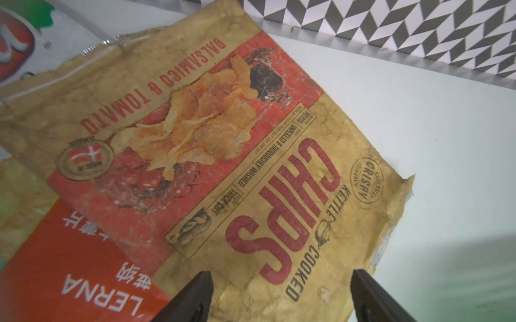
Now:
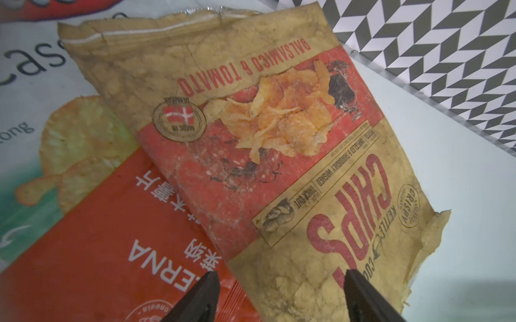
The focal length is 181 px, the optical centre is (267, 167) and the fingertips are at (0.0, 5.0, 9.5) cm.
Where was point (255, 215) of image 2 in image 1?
[169, 231]
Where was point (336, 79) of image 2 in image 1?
[257, 69]
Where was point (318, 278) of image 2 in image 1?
[243, 279]
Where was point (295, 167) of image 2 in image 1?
[214, 174]
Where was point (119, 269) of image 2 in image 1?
[54, 303]
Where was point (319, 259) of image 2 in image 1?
[242, 260]
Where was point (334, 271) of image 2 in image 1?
[262, 268]
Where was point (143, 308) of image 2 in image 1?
out of view
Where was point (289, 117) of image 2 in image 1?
[207, 125]
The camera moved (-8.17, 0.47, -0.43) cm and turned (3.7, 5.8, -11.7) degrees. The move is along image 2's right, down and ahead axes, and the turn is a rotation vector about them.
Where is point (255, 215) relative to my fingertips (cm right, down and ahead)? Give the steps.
In image 1: (169, 231)
Lens distortion: small
Corrected for the turn = (169, 231) rotated by (-3.7, -5.8, 11.7) degrees = (128, 224)
Shift in x = 128 - 255 = -127 px
Pixels from centre = 128 - 267 = -139 px
Depth = (focal length · move right - pixels from centre · move ahead) / shift = (181 · (-8.17) - (-139) · (-0.43)) / (-127) = (-1478.77 - 59.77) / (-127) = -1538.54 / (-127) = 12.1 cm
Right of the camera ≈ -0.8 cm
Down from the camera ≈ 3.0 cm
Offset = (right, down, depth) - fingertips = (-0.8, 3.0, 12.1) - (0.0, 5.0, 9.5) = (-0.8, -2.0, 2.6) cm
Between the fingers? no
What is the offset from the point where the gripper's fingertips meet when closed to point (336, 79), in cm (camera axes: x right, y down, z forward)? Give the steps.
In image 1: (257, 69)
Lens distortion: small
Corrected for the turn = (257, 69) rotated by (-3.7, -5.8, 11.7) degrees = (258, 81)
Shift in x = 258 - 336 = -78 px
Pixels from centre = 258 - 267 = -9 px
Depth = (focal length · move right - pixels from centre · move ahead) / shift = (181 · (-8.17) - (-9) · (-0.43)) / (-78) = (-1478.77 - 3.87) / (-78) = -1482.64 / (-78) = 19.0 cm
Right of the camera ≈ 7.2 cm
Down from the camera ≈ -8.7 cm
Offset = (right, down, depth) - fingertips = (7.2, -8.7, 19.0) - (0.0, 5.0, 9.5) = (7.2, -13.7, 9.5) cm
Between the fingers? no
